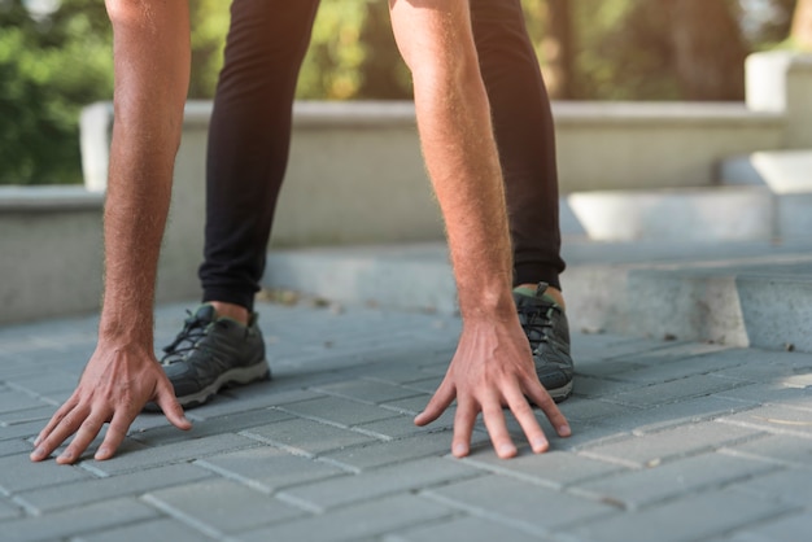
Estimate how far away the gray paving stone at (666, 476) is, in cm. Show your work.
Edges: (582, 487), (772, 467)
Physical size ~ 20.1 cm
Size in pixels = sqrt((772 - 582)**2 + (487 - 467)**2) = 191 px
Focal length ~ 1820 px
Distance = focal length * physical size / size in pixels = 1820 * 20.1 / 191 = 191.5 cm
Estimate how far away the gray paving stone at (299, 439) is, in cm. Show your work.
Edges: (242, 432), (373, 440)
Physical size ~ 15.9 cm
Size in pixels = sqrt((373 - 242)**2 + (440 - 432)**2) = 131 px
Distance = focal length * physical size / size in pixels = 1820 * 15.9 / 131 = 220.9 cm
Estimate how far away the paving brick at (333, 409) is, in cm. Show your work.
Edges: (282, 406), (398, 414)
Physical size ~ 14.9 cm
Size in pixels = sqrt((398 - 282)**2 + (414 - 406)**2) = 116 px
Distance = focal length * physical size / size in pixels = 1820 * 14.9 / 116 = 233.8 cm
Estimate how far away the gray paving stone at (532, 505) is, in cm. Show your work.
Edges: (428, 490), (614, 511)
Physical size ~ 19.3 cm
Size in pixels = sqrt((614 - 428)**2 + (511 - 490)**2) = 187 px
Distance = focal length * physical size / size in pixels = 1820 * 19.3 / 187 = 187.8 cm
